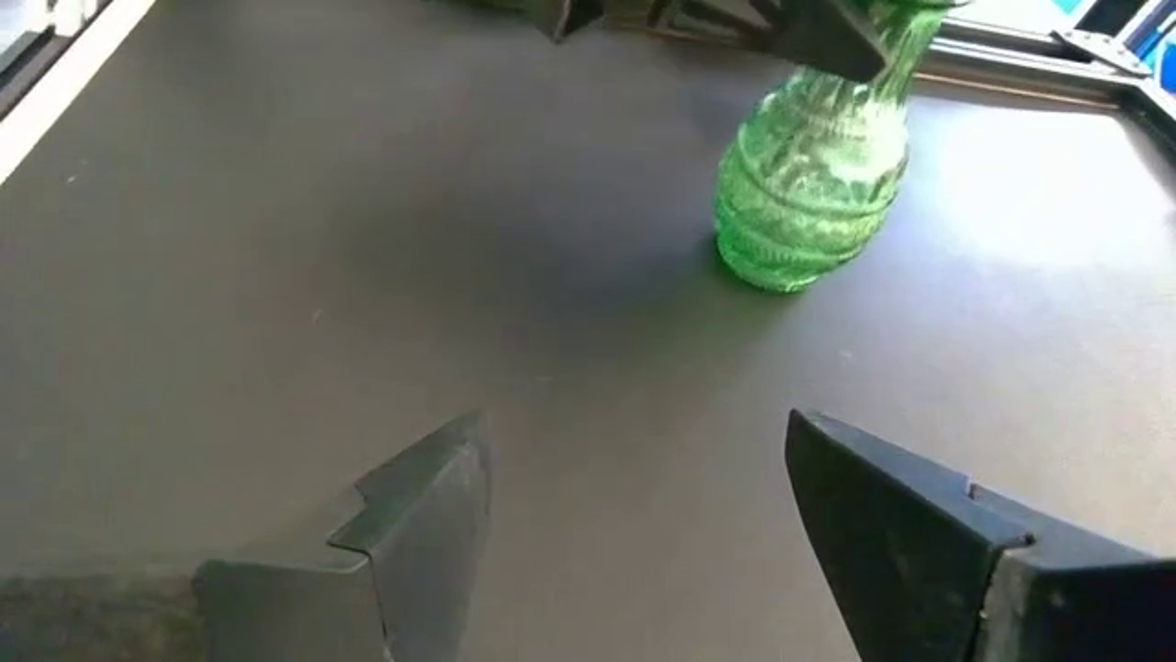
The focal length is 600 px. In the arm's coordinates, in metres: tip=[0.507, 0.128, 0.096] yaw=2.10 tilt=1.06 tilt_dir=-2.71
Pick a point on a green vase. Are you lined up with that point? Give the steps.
Green vase: pixel (807, 175)
Where the gripper would land, going straight down: (581, 587)
Error right in the image ≈ 0.074 m
Error up in the image ≈ 0.135 m
Image right, in the arm's axes = (cos(yaw), sin(yaw)) = (cos(2.10), sin(2.10)) = (-0.505, 0.863)
Image up, in the arm's axes = (-sin(yaw), cos(yaw)) = (-0.863, -0.505)
Move = error right · image right + error up · image up = 0.074 · (-0.505, 0.863) + 0.135 · (-0.863, -0.505) = (-0.154, -0.004) m
Target = tip + move = (0.507, 0.128) + (-0.154, -0.004) = (0.353, 0.124) m
Distance to move = √((-0.154)² + (-0.004)²) = 0.154 m
Lined up (within 0.02 m)? 0.154 ≥ 0.02, so no
